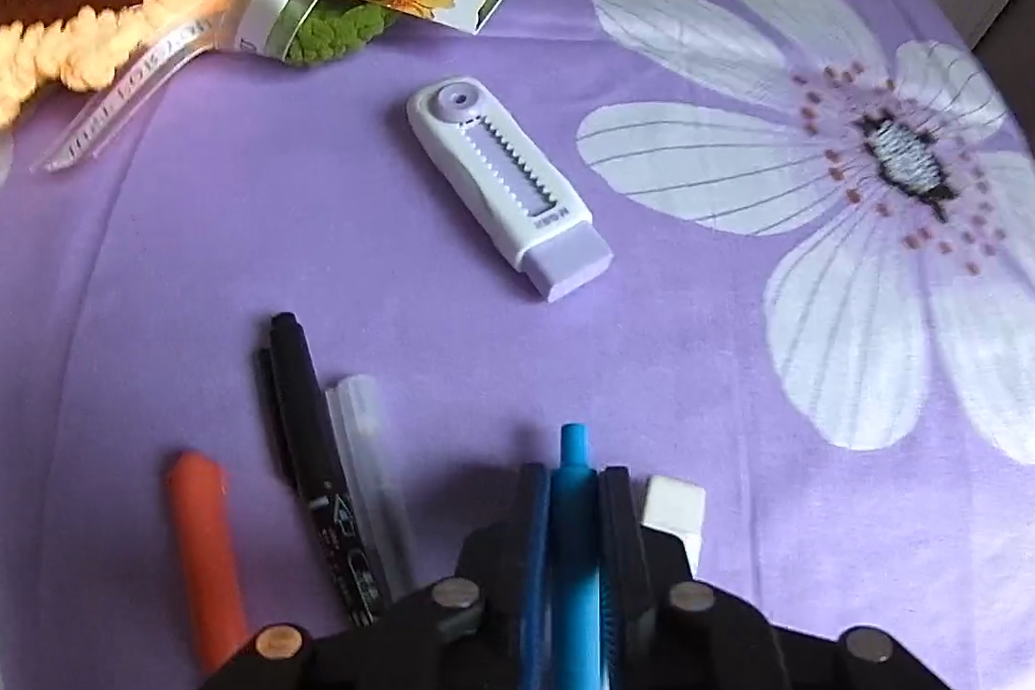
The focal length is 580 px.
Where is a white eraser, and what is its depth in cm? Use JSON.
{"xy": [674, 509], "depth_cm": 12.2}
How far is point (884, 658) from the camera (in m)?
0.062
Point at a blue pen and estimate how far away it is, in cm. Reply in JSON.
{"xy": [575, 664], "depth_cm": 10.5}
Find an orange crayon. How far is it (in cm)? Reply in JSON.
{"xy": [208, 560], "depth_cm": 10.1}
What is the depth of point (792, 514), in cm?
13.5
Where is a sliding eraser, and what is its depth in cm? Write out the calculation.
Position in the image: (507, 187)
Opposite edges: (468, 212), (545, 155)
Apparent size = √((545 − 468)² + (212 − 155)²) = 96 px
Actual size ≈ 2.5 cm
Distance from the camera = focal length × actual size / apparent size = 580 × 2.5 / 96 = 15.1 cm
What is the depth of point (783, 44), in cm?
20.7
